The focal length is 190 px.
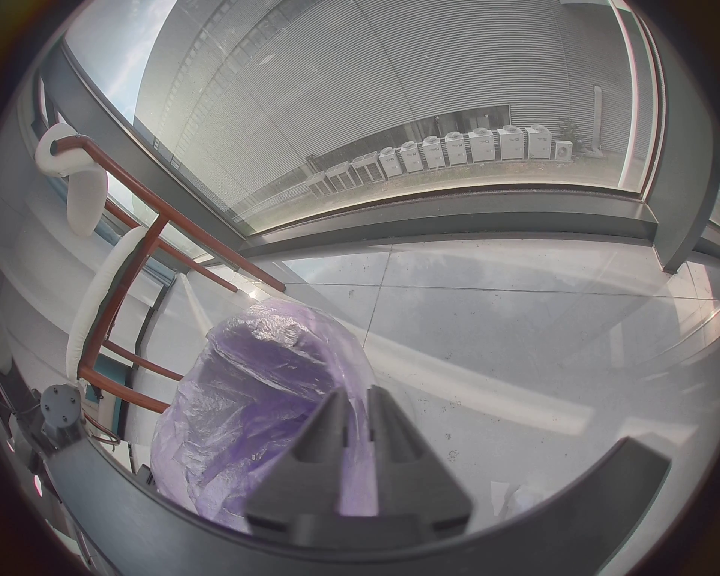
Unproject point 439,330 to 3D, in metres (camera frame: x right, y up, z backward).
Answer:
(0.143, -0.071, -0.318)

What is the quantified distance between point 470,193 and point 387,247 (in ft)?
0.737

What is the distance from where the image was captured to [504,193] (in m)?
0.311

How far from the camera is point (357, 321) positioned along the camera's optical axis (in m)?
0.399

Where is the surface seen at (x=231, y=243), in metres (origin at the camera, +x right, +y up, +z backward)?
(-0.597, 0.216, -0.815)

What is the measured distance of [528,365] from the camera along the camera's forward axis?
0.726 feet

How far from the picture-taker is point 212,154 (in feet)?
1.420

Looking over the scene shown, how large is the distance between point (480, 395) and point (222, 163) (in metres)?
0.845

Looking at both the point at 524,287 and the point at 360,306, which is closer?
the point at 524,287

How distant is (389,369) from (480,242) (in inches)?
12.21

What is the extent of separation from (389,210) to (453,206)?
14.8cm

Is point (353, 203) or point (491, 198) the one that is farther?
point (353, 203)

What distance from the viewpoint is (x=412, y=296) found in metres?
0.372

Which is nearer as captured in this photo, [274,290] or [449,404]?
[449,404]

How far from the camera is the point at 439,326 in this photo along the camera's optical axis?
1.054 ft

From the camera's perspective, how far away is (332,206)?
0.555 metres

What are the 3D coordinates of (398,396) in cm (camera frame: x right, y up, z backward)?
(6.9, -17.8, -29.6)

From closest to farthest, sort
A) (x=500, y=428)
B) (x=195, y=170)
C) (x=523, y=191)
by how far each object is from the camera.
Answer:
(x=500, y=428), (x=523, y=191), (x=195, y=170)

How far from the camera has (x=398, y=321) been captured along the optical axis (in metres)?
0.361

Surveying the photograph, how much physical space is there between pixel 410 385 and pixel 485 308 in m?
0.182

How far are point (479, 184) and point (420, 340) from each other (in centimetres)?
35.7

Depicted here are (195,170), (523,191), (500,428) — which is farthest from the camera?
(195,170)

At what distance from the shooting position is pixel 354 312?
0.411m
